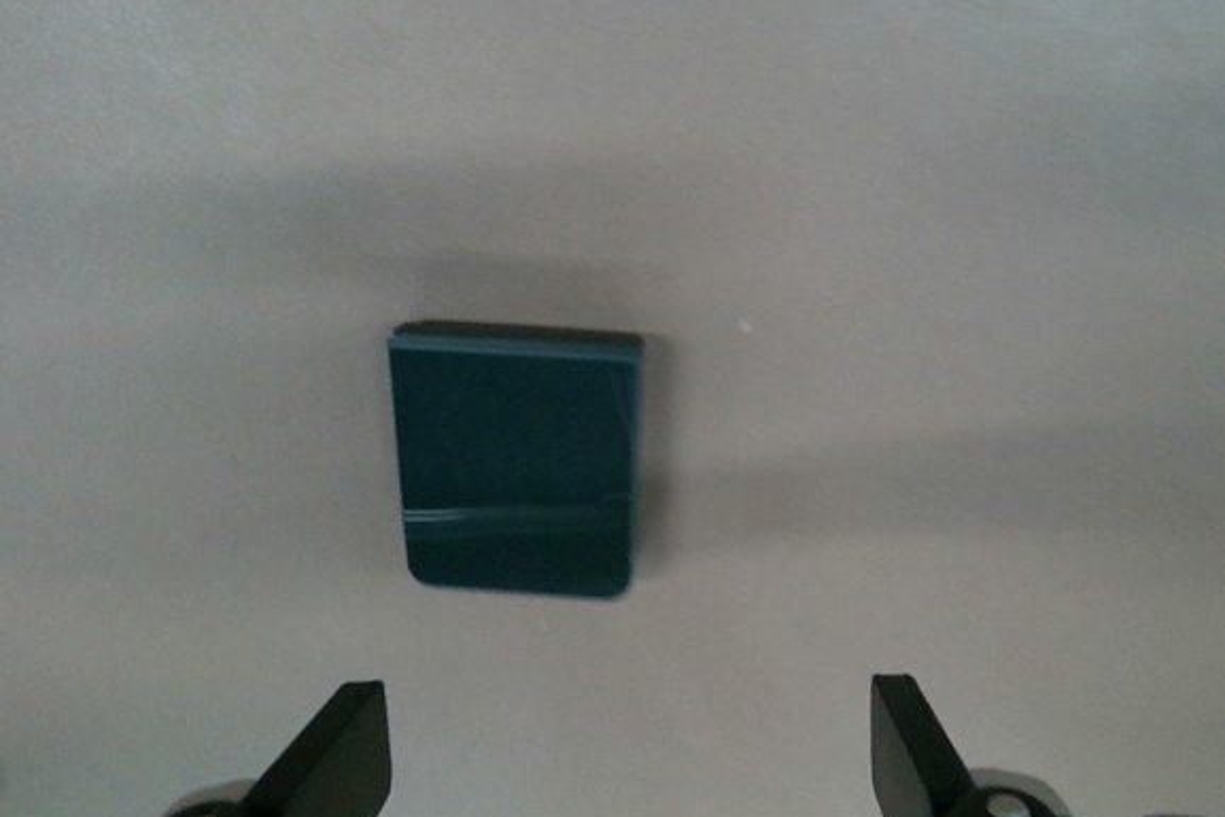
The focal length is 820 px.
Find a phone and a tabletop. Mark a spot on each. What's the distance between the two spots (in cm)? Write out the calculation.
Phone: pixel (521, 459), depth ~ 23.8 cm
Tabletop: pixel (1020, 200), depth ~ 22.0 cm
Offset in the image plane ~ 15.5 cm
Depth offset = 23.8 - 22.0 = 1.8 cm
Total distance = sqrt(offset in the image plane**2 + depth offset**2) = sqrt(15.5**2 + 1.8**2) = 15.6 cm
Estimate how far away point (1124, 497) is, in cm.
24.9
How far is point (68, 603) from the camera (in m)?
0.287
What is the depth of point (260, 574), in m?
0.278
